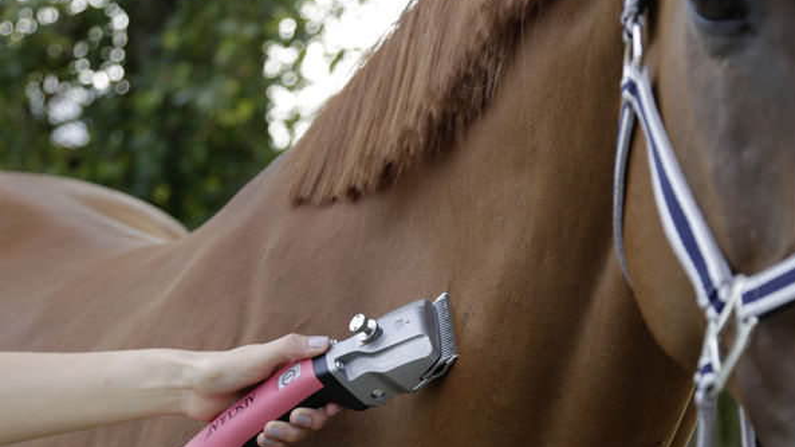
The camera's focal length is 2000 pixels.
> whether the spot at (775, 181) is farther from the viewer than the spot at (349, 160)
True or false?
False.
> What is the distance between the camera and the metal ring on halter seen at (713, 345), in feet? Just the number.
4.8
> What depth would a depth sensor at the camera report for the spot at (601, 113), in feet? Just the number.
5.3
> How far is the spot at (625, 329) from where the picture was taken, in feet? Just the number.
5.4
